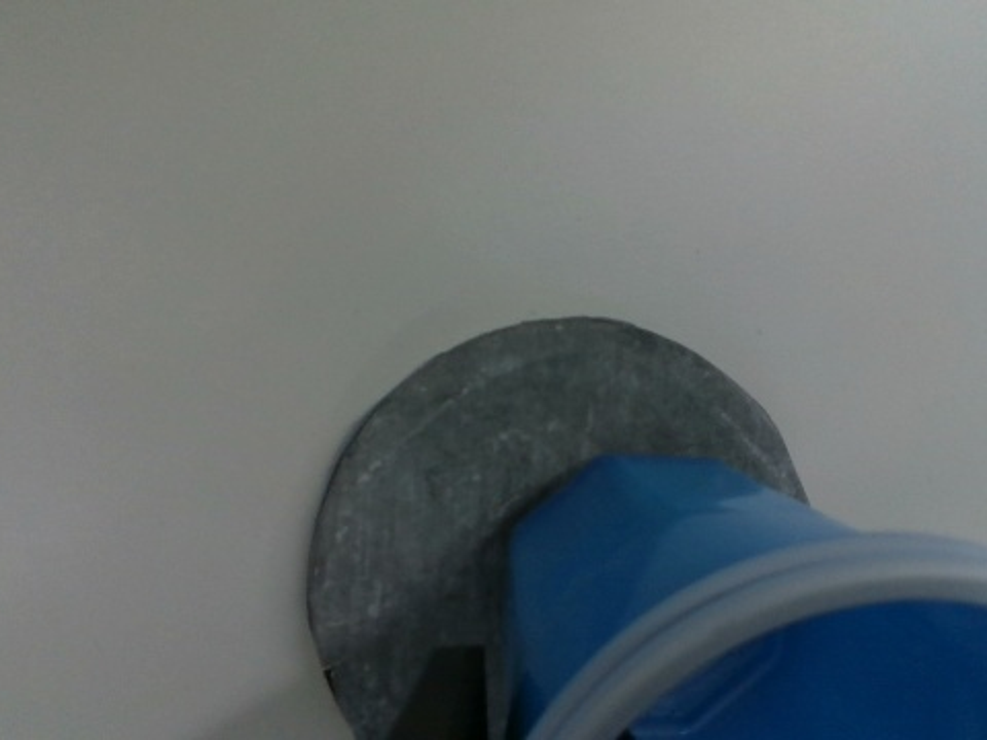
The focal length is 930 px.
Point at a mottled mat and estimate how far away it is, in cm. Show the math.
Pixel: (488, 473)
Edge pixels: (322, 666), (704, 360)
Apparent size = √((704 − 322)² + (666 − 360)²) = 489 px
Actual size ≈ 8.1 cm
Distance = focal length × actual size ÷ apparent size = 930 × 8.1 ÷ 489 = 15.4 cm
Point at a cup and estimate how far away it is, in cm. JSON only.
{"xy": [733, 599], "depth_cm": 15.4}
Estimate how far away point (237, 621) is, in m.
0.152
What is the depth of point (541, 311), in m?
0.150
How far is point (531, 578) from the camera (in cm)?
15.1
